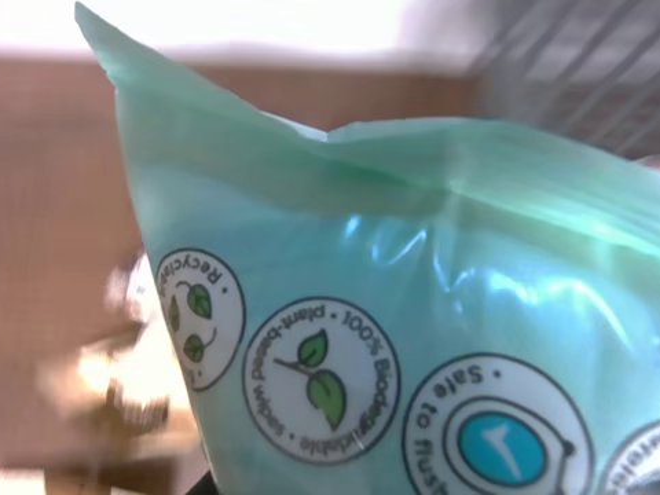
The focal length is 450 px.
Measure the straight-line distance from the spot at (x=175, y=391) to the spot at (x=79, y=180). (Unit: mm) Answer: 250 mm.
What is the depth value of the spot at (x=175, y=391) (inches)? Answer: 15.0 in.
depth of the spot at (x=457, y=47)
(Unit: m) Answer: 0.521 m.
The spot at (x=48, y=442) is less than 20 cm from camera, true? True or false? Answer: False.
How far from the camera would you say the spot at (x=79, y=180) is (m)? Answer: 0.464 m.
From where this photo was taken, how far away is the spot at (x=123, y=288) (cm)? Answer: 42.8 cm.
